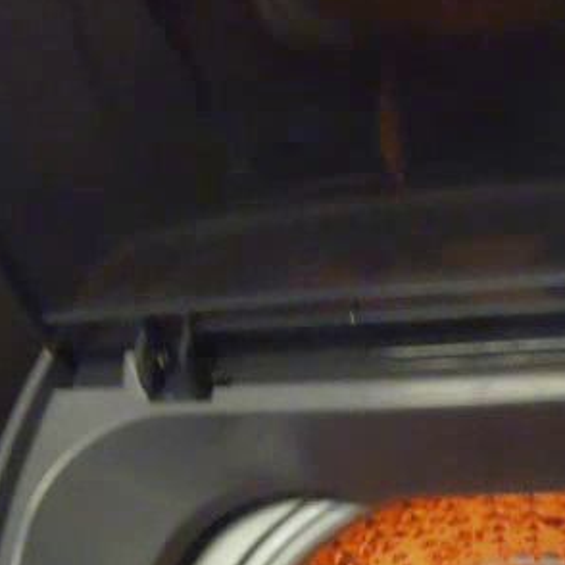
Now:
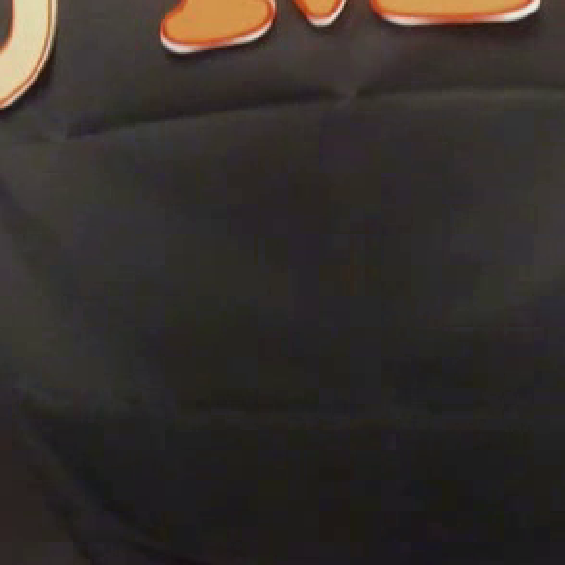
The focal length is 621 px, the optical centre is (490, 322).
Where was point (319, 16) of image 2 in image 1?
out of view
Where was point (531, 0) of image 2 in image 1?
out of view
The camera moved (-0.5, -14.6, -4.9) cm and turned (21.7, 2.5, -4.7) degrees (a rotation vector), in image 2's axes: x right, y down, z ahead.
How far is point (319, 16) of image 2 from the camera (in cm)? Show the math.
In image 1: out of view, so can't triangulate
Depth by eye: about 48.8 cm
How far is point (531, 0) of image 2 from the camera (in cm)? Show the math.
In image 1: out of view, so can't triangulate
Depth by eye: about 49.0 cm
